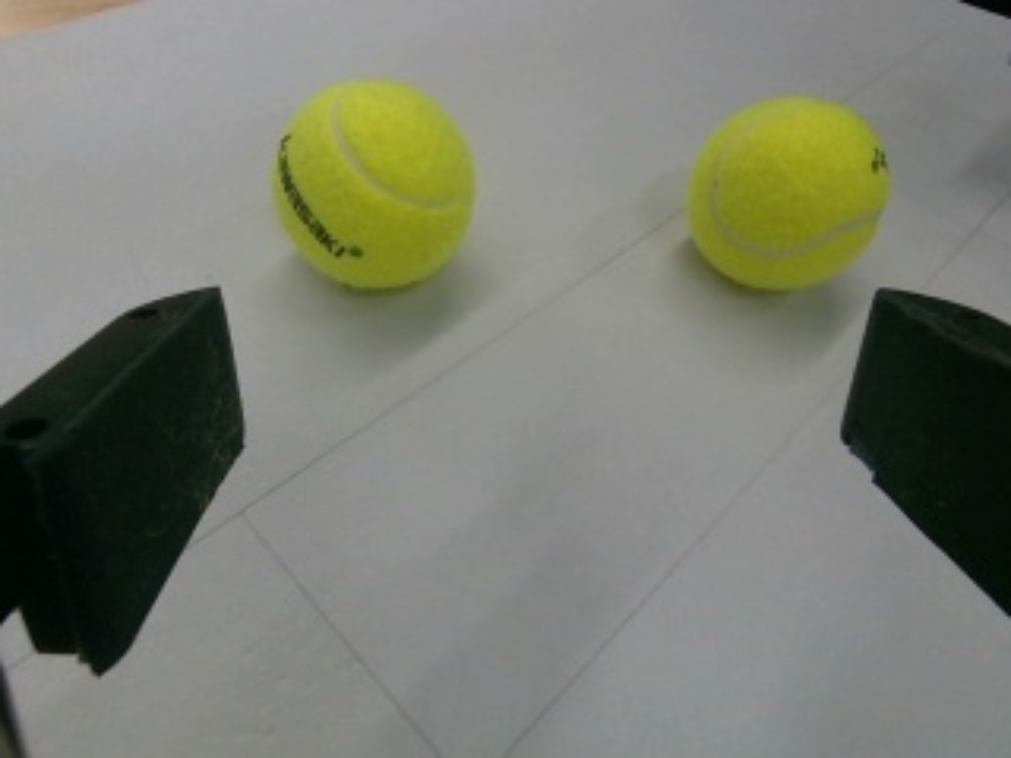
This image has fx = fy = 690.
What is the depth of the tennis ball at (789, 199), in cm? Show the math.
Physical span ≈ 6.2 cm
Endpoints: (789, 99), (789, 288)
Span in pixels = 288 - 99 = 189 px
Depth = focal length × physical span / span in pixels = 690 × 6.2 / 189 = 22.6 cm
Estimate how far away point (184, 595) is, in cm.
16.4
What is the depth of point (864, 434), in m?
0.091
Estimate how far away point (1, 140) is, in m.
0.281
